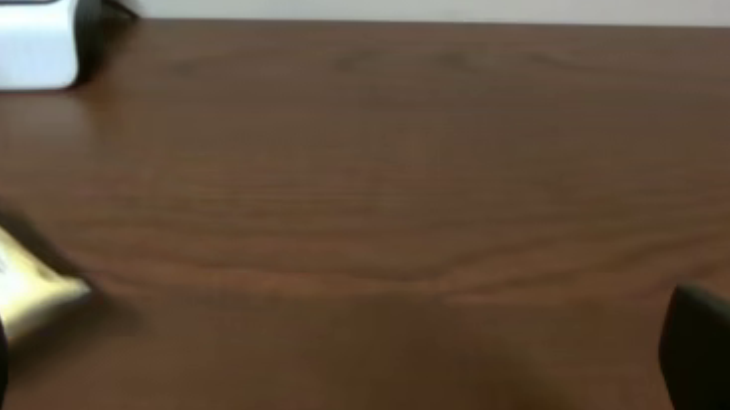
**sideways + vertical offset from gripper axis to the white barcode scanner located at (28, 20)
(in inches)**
Left: 8.4 inches; down: 2.3 inches.

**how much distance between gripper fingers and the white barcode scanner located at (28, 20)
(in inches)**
17.4 inches.

